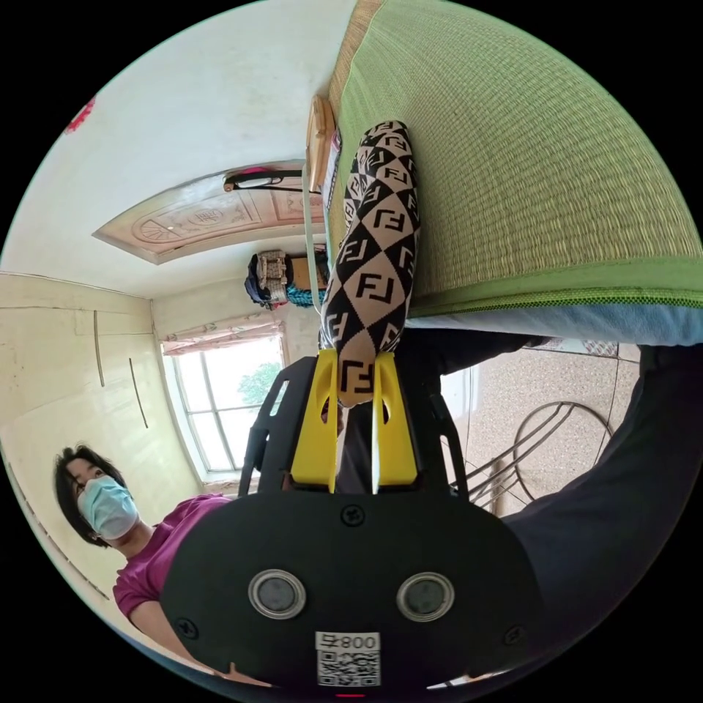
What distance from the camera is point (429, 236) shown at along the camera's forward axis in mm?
233

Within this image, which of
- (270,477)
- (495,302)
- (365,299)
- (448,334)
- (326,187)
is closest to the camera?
(270,477)

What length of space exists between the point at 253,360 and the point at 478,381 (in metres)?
3.359

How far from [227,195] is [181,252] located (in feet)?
3.768

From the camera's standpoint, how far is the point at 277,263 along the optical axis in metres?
2.237

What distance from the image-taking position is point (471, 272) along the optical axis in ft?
0.583

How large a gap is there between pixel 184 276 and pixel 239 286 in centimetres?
87.2

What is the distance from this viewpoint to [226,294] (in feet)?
9.219

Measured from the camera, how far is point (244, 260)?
7.607 feet

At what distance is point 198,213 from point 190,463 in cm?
429.9

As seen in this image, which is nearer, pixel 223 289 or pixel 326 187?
pixel 326 187

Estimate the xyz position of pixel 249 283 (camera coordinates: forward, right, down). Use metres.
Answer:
(2.285, -1.332, -0.945)

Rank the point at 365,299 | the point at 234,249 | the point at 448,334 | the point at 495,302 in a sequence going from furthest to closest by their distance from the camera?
1. the point at 234,249
2. the point at 448,334
3. the point at 495,302
4. the point at 365,299

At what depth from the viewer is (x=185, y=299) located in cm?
262.3

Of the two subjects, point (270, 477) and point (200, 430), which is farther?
point (200, 430)

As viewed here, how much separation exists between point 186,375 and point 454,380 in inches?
164.43

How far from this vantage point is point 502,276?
14.4 centimetres

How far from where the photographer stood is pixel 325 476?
6.1 cm

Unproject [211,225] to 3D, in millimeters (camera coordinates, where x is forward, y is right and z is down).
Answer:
(1466, -1399, -1295)

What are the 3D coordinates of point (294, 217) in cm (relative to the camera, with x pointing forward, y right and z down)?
(176.2, -63.2, -143.7)

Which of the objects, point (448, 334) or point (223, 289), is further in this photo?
point (223, 289)

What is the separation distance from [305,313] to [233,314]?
1.168 m

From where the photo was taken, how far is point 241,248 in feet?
6.551
